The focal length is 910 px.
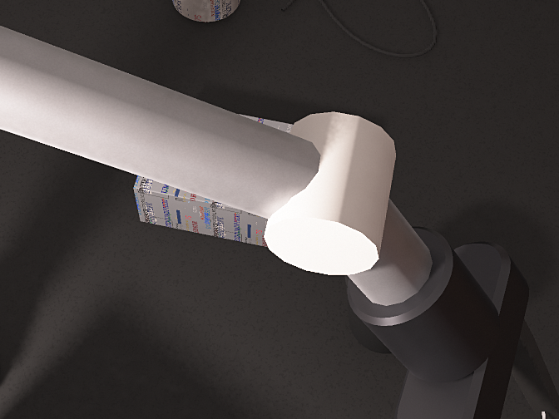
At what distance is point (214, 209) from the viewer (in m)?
0.81

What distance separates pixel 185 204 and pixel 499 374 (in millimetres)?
368

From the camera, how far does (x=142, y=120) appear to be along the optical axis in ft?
1.28

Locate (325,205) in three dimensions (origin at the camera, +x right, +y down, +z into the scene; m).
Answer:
(0.021, -0.002, 0.409)

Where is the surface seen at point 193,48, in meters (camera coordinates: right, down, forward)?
(-0.091, -0.170, 0.962)

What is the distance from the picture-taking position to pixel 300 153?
0.42 meters

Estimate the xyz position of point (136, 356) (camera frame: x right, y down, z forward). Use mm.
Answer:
(-124, 128, 790)

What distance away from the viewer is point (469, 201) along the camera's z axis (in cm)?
87.9

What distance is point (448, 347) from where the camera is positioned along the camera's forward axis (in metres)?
0.49

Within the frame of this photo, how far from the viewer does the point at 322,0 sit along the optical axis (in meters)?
0.99

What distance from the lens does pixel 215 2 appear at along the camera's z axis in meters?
0.95

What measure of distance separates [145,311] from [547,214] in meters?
0.39

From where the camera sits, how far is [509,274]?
54.0cm

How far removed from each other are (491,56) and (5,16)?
52.1 cm

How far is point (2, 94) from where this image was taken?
37.4cm
